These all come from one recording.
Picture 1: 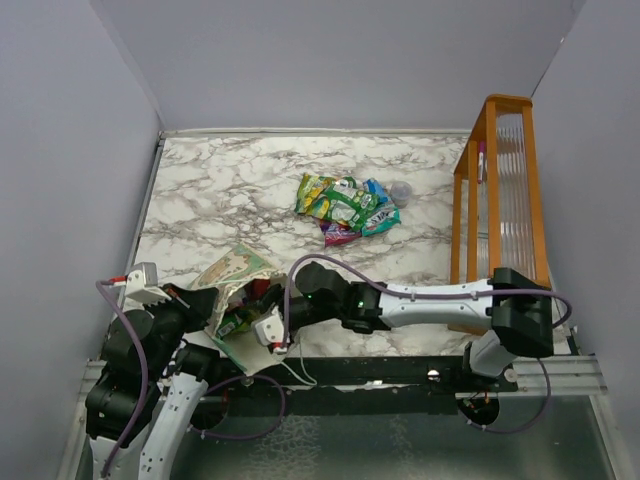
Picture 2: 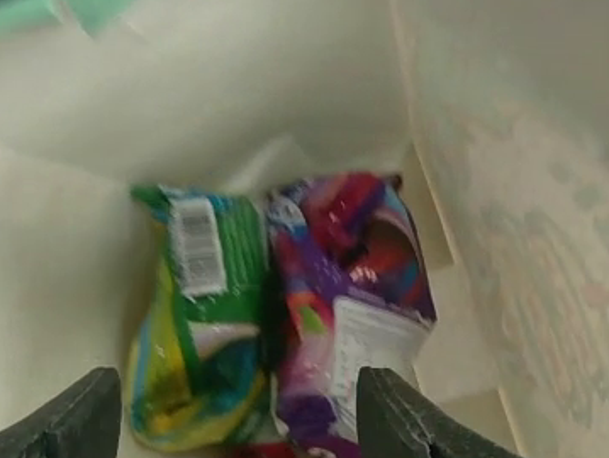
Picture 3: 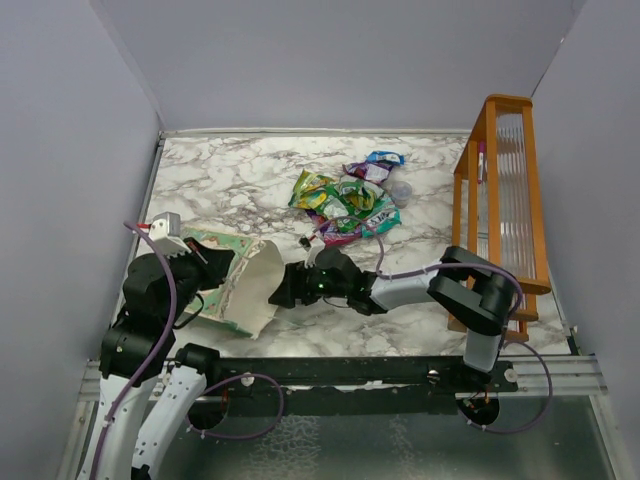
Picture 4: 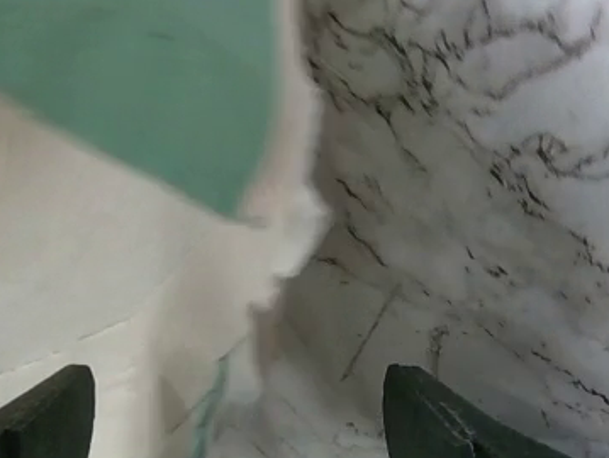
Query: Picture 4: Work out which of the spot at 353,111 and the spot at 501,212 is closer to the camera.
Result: The spot at 501,212.
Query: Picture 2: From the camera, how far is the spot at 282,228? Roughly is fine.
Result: 27 cm.
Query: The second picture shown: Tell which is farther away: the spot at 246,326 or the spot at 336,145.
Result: The spot at 336,145.
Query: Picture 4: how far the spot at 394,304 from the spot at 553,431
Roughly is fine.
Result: 5 cm.
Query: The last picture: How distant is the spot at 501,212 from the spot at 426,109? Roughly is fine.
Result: 4 cm.
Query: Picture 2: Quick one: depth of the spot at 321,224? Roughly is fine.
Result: 27 cm.
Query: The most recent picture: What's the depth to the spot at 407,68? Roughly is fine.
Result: 18 cm.
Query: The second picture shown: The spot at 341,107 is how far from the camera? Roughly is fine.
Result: 28 cm.
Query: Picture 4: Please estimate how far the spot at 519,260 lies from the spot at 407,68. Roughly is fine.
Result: 6 cm.
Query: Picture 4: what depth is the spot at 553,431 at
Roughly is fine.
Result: 15 cm.
